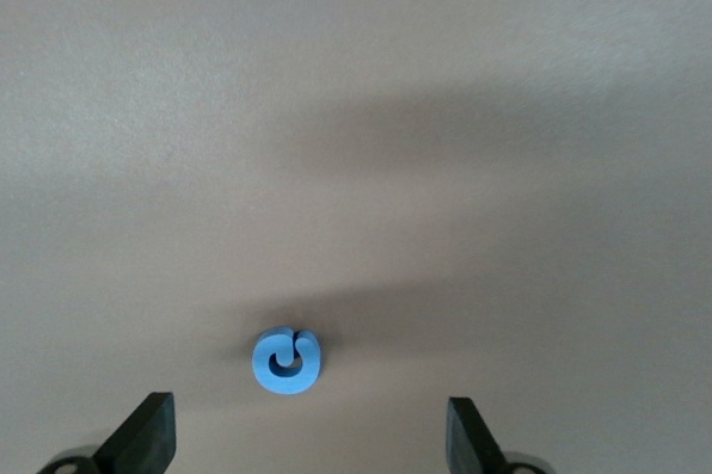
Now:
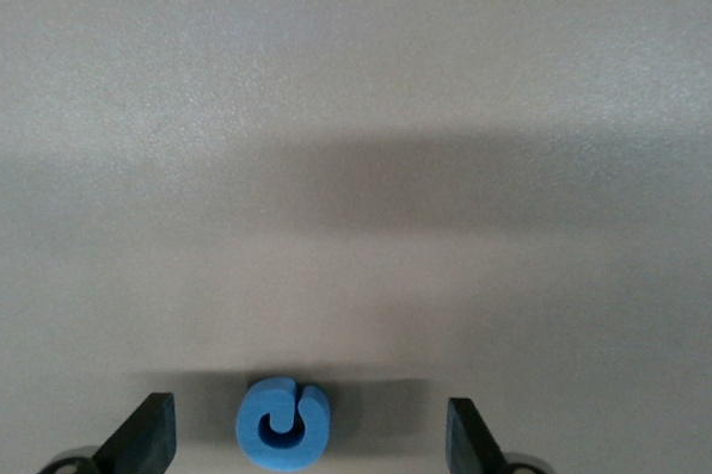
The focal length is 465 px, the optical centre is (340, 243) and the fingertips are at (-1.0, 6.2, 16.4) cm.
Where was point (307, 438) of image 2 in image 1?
[305, 368]
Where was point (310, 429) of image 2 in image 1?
[306, 361]
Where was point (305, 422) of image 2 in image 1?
[302, 356]
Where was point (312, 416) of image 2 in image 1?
[307, 351]
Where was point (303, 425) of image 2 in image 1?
[301, 358]
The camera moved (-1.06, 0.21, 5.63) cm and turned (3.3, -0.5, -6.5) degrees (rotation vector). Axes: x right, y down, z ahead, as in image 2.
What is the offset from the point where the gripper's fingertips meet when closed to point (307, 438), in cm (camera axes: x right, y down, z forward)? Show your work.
Match in image 1: (305, 368)
Lens distortion: small
With the camera's turn undone = (305, 368) rotated by (-3.3, 0.5, 6.5) degrees = (293, 392)
Disparity in y = 392 - 438 = -46 px
Pixels from centre = 392 - 243 = 149 px
Depth = (focal length · move down - pixels from centre · move ahead) / disparity = (465 · 0.21 - 149 · 5.63) / (-46) = (97.65 - 838.87) / (-46) = -741.22 / (-46) = 16.1 cm
Right of the camera = (x - centre x) · depth / focal length = (307 - 340) · 16.1 / 465 = -1.1 cm
Down from the camera = (y - centre y) · depth / focal length = (438 - 243) · 16.1 / 465 = 6.8 cm
From the fingertips = (right, down, depth) - fingertips = (-1.1, 6.8, 16.1) - (-1.0, 6.2, 16.4) = (-0.1, 0.6, -0.3) cm
Between the fingers? yes
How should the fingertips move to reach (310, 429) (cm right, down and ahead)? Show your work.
Match in image 1: (306, 361)
Lens distortion: small
With the camera's turn undone = (306, 361) rotated by (-3.3, 0.5, 6.5) degrees = (295, 385)
Disparity in y = 385 - 429 = -44 px
Pixels from centre = 385 - 243 = 142 px
Depth = (focal length · move down - pixels from centre · move ahead) / disparity = (465 · 0.21 - 142 · 5.63) / (-44) = (97.65 - 799.46) / (-44) = -701.81 / (-44) = 16.0 cm
Right of the camera = (x - centre x) · depth / focal length = (310 - 340) · 16.0 / 465 = -1.0 cm
Down from the camera = (y - centre y) · depth / focal length = (429 - 243) · 16.0 / 465 = 6.4 cm
From the fingertips = (right, down, depth) - fingertips = (-1.0, 6.4, 16.0) - (-1.0, 6.2, 16.4) = (0.0, 0.2, -0.4) cm
Between the fingers? yes
